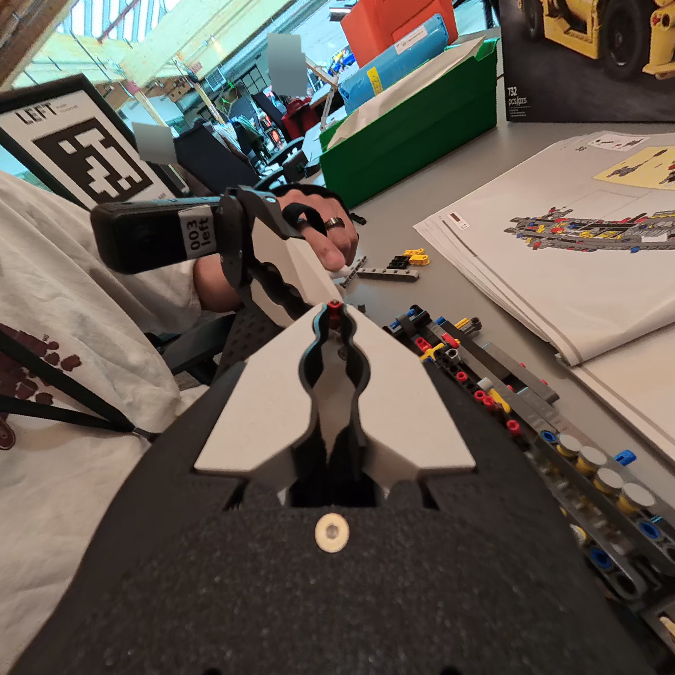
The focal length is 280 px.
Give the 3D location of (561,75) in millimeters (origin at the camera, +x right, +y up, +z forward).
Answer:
(261, 304, 329)

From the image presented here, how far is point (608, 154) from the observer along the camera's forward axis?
0.919 ft

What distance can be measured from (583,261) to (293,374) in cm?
23.6

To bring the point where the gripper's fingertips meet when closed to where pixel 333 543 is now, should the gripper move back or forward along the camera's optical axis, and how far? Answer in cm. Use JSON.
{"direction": "back", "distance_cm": 9.9}

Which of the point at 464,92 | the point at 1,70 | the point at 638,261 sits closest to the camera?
the point at 638,261

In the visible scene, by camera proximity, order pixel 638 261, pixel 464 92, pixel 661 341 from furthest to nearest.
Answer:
pixel 464 92 → pixel 638 261 → pixel 661 341

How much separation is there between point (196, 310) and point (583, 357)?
0.476 meters

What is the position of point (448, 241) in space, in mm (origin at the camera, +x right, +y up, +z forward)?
(124, 108, 318)

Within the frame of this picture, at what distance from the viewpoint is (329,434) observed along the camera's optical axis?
0.229 m

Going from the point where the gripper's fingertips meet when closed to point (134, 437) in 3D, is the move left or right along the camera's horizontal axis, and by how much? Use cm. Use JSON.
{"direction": "left", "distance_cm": 19.9}

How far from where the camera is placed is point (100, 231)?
178 mm

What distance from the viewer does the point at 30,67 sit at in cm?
400.2

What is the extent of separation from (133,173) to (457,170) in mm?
717

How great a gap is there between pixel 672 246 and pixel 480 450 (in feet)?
0.709

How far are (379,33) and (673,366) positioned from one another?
1.409 metres

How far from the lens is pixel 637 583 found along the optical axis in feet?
0.309

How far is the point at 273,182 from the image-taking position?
1107 millimetres

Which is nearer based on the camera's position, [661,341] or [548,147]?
[661,341]

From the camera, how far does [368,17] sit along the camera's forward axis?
996mm

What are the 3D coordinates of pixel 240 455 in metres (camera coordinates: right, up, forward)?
(-0.023, -0.028, 0.066)

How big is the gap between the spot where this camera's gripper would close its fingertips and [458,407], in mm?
88

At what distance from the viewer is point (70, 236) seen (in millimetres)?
333

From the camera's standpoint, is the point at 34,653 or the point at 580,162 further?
the point at 580,162

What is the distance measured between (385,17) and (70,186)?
3.788 ft

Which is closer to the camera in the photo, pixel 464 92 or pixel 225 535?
pixel 225 535

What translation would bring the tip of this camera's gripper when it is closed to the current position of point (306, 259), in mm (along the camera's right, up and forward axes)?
(-18, 31, 16)

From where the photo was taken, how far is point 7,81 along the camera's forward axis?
11.838 feet
